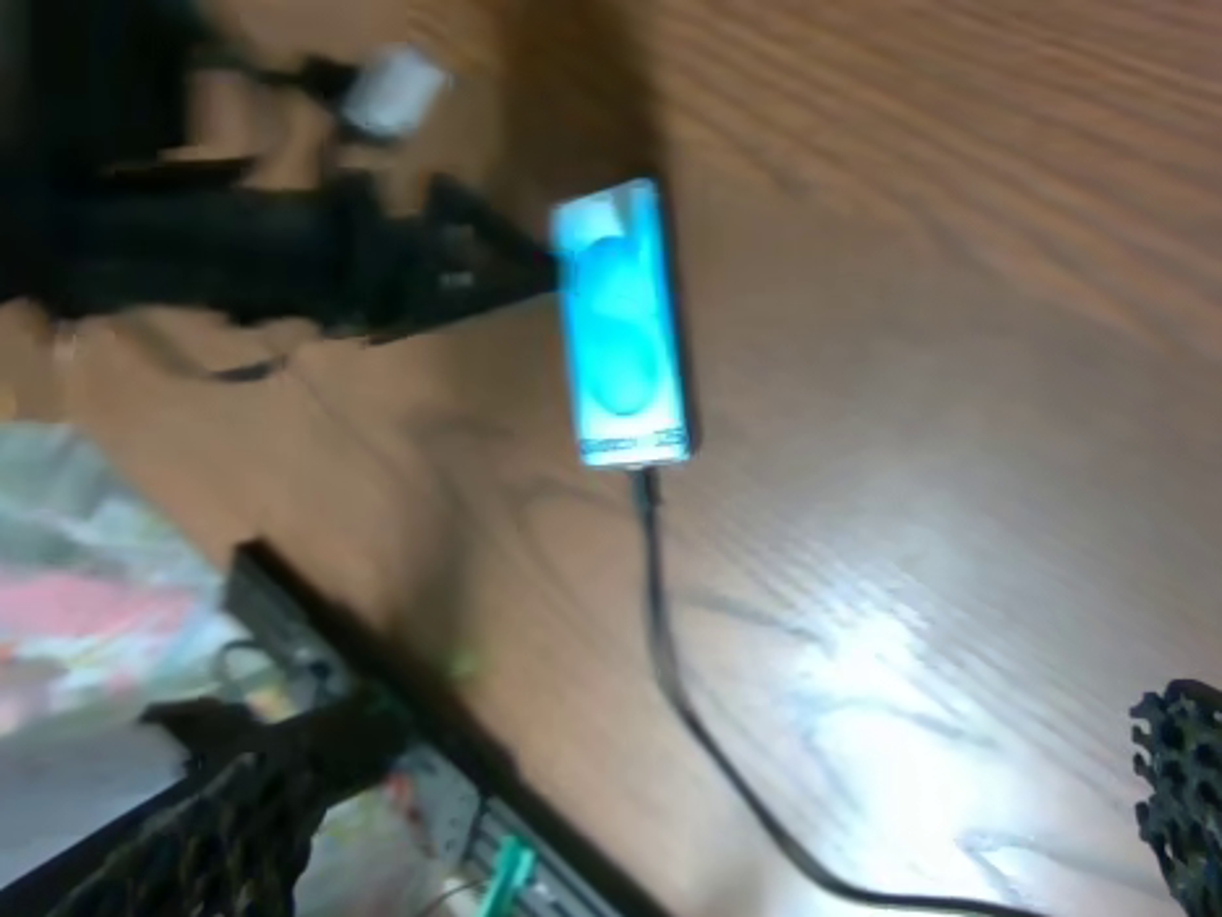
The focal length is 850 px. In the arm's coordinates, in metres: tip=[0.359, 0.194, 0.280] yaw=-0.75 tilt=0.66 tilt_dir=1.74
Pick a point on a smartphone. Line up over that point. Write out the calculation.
Smartphone: pixel (609, 223)
Spot straight below the gripper: (1072, 523)
Gap right in the image ≈ -0.221 m
Gap up in the image ≈ 0.142 m
Image right, in the arm's axes = (cos(yaw), sin(yaw)) = (cos(-0.75), sin(-0.75)) = (0.732, -0.682)
Image up, in the arm's axes = (-sin(yaw), cos(yaw)) = (0.682, 0.732)
Move = gap right * image right + gap up * image up = -0.221 * (0.732, -0.682) + 0.142 * (0.682, 0.732) = (-0.065, 0.255) m
New position = tip + move = (0.359, 0.194) + (-0.065, 0.255) = (0.294, 0.449) m
Distance to move = sqrt((-0.065)^2 + 0.255^2) = 0.263 m
Already lined up (within 0.02 m)? 0.263 >= 0.02, so no
